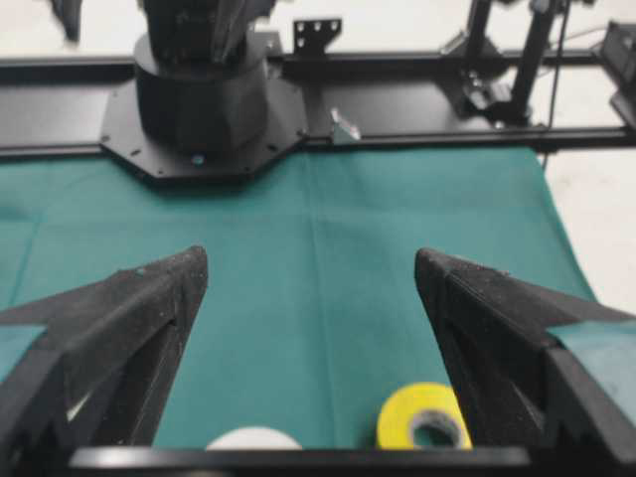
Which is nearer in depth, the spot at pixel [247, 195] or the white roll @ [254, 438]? The white roll @ [254, 438], I think.
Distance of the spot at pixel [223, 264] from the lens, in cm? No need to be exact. 53 cm from the camera.
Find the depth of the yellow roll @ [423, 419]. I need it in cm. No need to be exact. Maybe 43 cm.
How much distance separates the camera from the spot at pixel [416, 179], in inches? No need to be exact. The spot at pixel [416, 179] sits about 25 in away.
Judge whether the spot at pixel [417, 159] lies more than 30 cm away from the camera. yes
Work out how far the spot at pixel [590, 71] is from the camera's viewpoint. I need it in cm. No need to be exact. The spot at pixel [590, 71] sits about 80 cm away.
